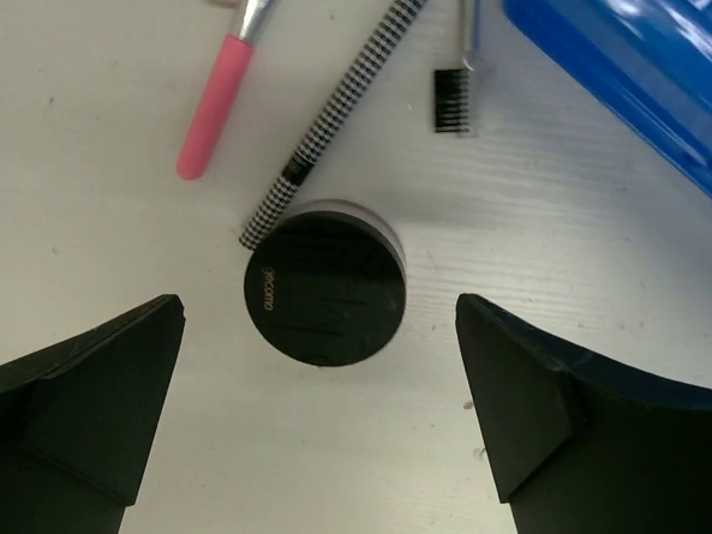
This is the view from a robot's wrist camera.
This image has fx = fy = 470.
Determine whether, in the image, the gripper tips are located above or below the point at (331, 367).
The gripper tips appear above the point at (331, 367) in the image.
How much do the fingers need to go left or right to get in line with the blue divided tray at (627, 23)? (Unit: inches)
For the blue divided tray at (627, 23): 3.8 in right.
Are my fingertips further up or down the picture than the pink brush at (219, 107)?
The fingertips are further down in the picture.
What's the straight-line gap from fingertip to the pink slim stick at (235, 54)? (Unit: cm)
The fingertips are 9.6 cm from the pink slim stick at (235, 54).
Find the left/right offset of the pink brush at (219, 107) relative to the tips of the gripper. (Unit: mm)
That's 38 mm left.
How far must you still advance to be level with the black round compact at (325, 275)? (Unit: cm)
Approx. 2.1 cm.
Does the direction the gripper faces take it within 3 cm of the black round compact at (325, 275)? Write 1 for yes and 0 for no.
1
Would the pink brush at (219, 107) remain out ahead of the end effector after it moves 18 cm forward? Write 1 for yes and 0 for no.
0
